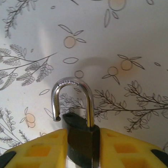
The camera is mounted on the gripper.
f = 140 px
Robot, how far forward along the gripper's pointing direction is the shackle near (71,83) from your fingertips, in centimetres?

~1.0 centimetres

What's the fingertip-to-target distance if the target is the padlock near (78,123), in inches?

~0.4 inches

